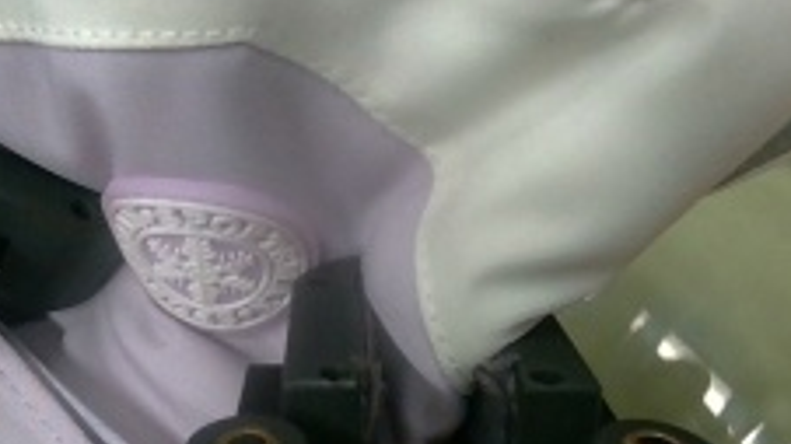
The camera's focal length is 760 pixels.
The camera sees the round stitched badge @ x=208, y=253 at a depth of 8.6 cm.
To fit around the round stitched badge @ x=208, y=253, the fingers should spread 2.1 cm.
